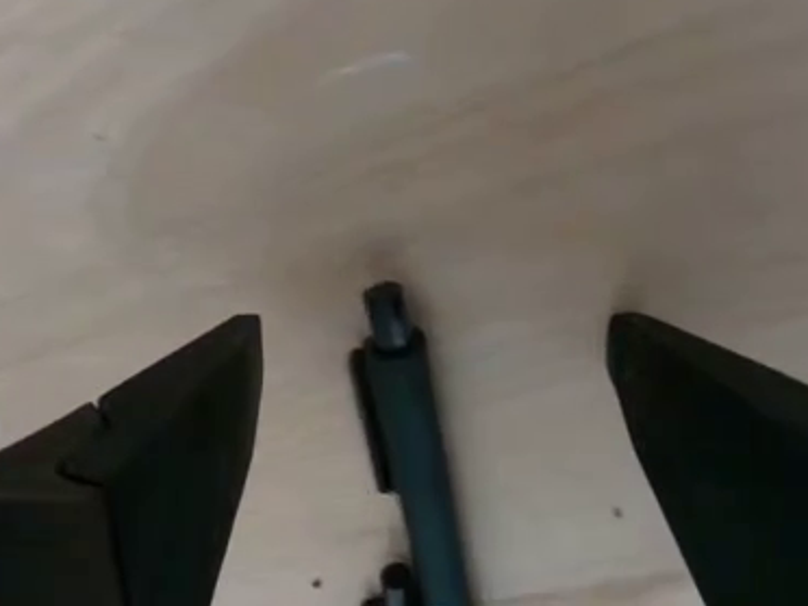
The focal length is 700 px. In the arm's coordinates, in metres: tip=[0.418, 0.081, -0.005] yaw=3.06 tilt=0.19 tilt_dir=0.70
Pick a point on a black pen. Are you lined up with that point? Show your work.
Black pen: at (407, 426)
Spot straight below the gripper: (437, 342)
Error right in the image ≈ -0.004 m
Error up in the image ≈ -0.013 m
Image right, in the arm's axes = (cos(yaw), sin(yaw)) = (cos(3.06), sin(3.06)) = (-0.997, 0.082)
Image up, in the arm's axes = (-sin(yaw), cos(yaw)) = (-0.082, -0.997)
Move = error right * image right + error up * image up = -0.004 * (-0.997, 0.082) + (-0.013) * (-0.082, -0.997) = (0.005, 0.013) m
Goal = tip + move = (0.418, 0.081) + (0.005, 0.013) = (0.423, 0.094) m
Distance to move = sqrt(0.005^2 + 0.013^2) = 0.014 m
Lined up (within 0.02 m)? 0.014 < 0.02, so yes
